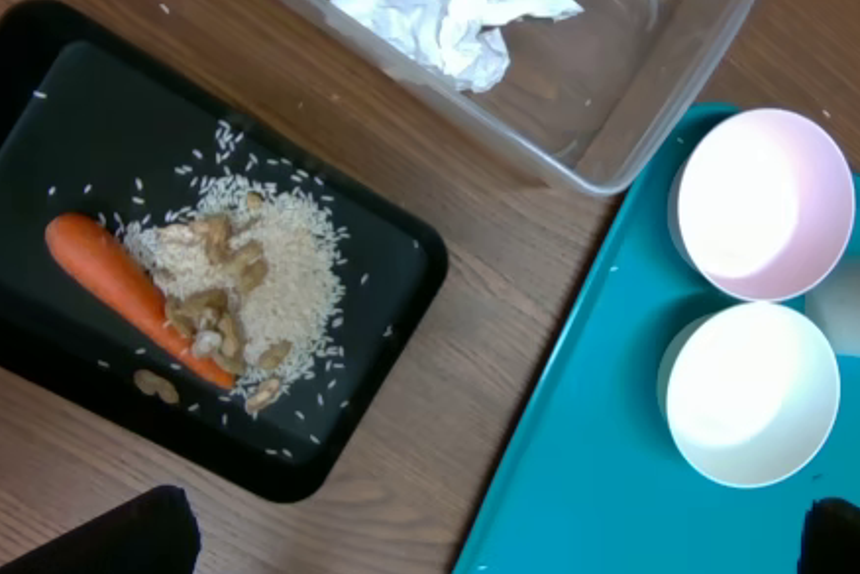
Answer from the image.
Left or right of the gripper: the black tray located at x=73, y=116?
My answer: left.
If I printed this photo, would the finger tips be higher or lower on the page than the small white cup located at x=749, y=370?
The finger tips are lower in the photo.
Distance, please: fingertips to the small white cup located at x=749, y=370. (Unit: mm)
Something like 387 millimetres.
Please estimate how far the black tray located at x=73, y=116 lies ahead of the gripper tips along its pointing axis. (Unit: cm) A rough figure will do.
31 centimetres.
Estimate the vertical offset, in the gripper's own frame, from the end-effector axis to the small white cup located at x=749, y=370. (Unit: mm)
Move the gripper 168 millimetres down.
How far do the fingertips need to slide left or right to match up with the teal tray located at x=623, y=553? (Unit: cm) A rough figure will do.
Estimate: 9 centimetres right.
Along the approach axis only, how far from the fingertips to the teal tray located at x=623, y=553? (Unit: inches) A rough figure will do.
10 inches from the fingertips.
